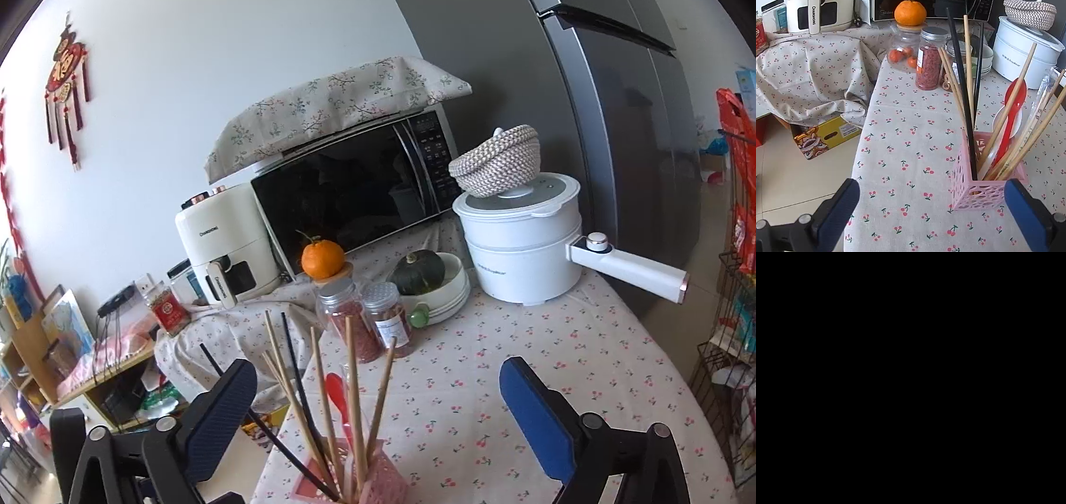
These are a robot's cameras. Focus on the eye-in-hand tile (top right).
What's the distance to the spot at (x=1014, y=240) from the camera position? (Unit: cm) 19.8
Is the cherry-print tablecloth seen at (x=910, y=134) nearer to the point the photo was taken from than the pink perforated plastic holder seen at (x=969, y=195)? Return a boolean. False
Give the 3D distance separating the red plastic spoon seen at (x=1012, y=110) and the pink perforated plastic holder seen at (x=969, y=195). (Unit: cm) 11.6
I need to know: is the spot at (x=952, y=100) over 20 cm from the camera? Return a boolean. True
